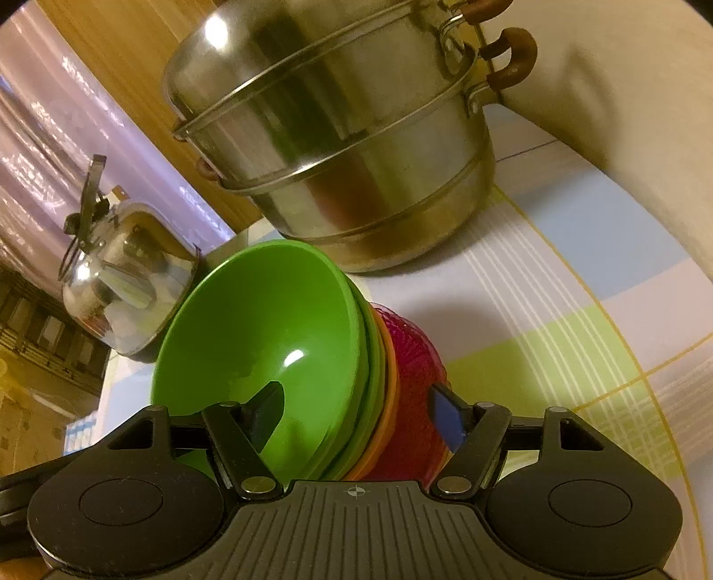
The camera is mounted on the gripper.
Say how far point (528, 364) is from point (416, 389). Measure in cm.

~9.3 cm.

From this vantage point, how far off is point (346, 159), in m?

~0.223 m.

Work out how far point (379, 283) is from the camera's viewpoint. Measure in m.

~0.338 m.

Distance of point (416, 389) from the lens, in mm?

~203 mm.

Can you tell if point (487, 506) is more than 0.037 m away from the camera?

Yes.

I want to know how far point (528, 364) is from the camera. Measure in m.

~0.223 m.

